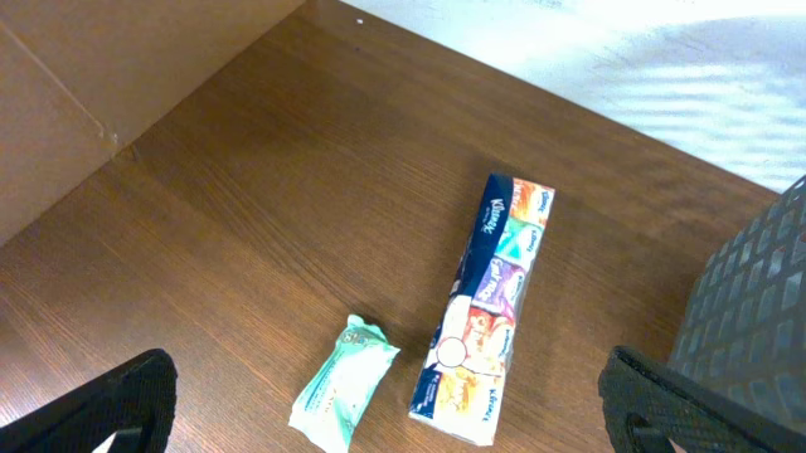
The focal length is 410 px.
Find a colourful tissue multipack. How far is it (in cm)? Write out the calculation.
Position in the image: (460, 384)
Edges: (448, 299), (518, 317)
Span in pixels = sqrt((518 - 448)^2 + (317 - 299)^2) = 72 px
Real span ≈ 6.7 cm
Distance = focal length * real span / span in pixels = 410 * 6.7 / 72 = 38.2 cm
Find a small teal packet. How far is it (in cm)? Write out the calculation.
Position in the image: (331, 402)
Edges: (318, 370), (370, 399)
Span in pixels = sqrt((370 - 318)^2 + (399 - 370)^2) = 60 px
Real span ≈ 5.6 cm
Distance = focal length * real span / span in pixels = 410 * 5.6 / 60 = 38.3 cm
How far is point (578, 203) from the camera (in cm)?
50.3
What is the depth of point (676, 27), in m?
0.434
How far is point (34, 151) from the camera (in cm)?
47.0
